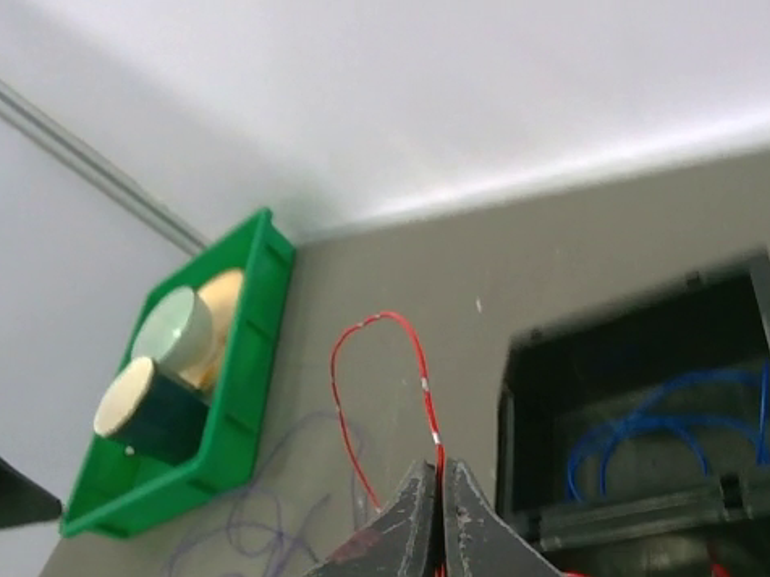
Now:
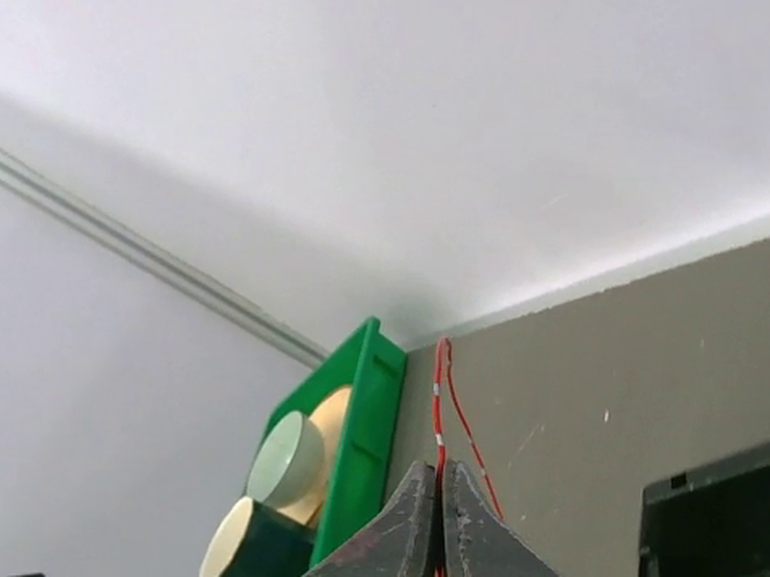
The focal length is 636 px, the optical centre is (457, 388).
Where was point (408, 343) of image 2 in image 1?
[296, 237]
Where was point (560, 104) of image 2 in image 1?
[469, 40]
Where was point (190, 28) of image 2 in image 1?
out of view
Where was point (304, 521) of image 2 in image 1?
[198, 384]
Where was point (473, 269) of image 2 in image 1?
[368, 173]
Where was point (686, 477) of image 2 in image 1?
[541, 331]
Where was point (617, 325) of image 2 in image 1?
[492, 236]
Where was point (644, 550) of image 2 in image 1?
[505, 387]
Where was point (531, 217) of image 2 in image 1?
[429, 133]
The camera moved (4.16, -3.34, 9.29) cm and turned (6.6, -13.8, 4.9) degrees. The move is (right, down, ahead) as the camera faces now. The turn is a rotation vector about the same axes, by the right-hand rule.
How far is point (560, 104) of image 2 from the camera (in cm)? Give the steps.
Match in image 1: (469, 40)
Lens distortion: small
Without the rotation = (469, 40) rotated by (-6.6, 13.8, -4.9) degrees = (594, 116)
Shift in x = 594 - 560 = 34 px
Pixels from centre = 594 - 457 = 137 px
Depth = (focal length × move right - pixels from centre × move ahead) / shift = (636 × 4.16 - 137 × 9.29) / 34 = (2645.76 - 1272.73) / 34 = 1373.03 / 34 = 40.4 cm
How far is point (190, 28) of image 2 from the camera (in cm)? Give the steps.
Match in image 1: out of view, so can't triangulate
Depth by eye ≈ 47.2 cm
